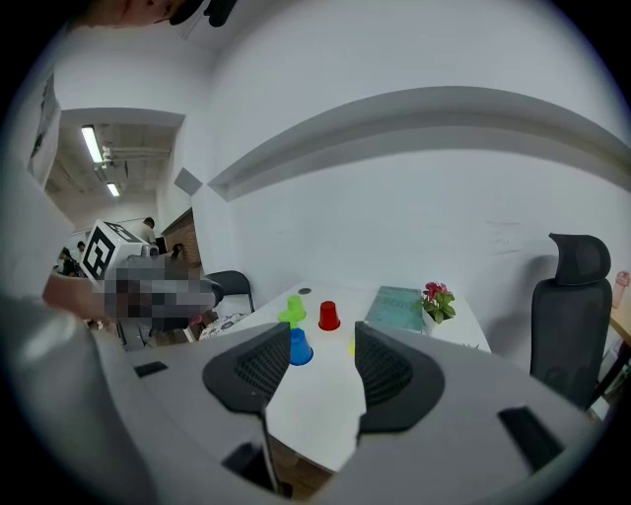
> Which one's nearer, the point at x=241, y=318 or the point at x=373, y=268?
point at x=373, y=268
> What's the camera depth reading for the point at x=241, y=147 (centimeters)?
64.1
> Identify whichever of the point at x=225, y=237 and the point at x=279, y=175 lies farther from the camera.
point at x=225, y=237
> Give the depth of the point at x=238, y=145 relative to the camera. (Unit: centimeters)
65.1
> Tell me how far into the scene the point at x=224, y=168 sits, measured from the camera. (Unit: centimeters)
75.3
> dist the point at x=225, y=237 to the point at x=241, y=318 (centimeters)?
66.2
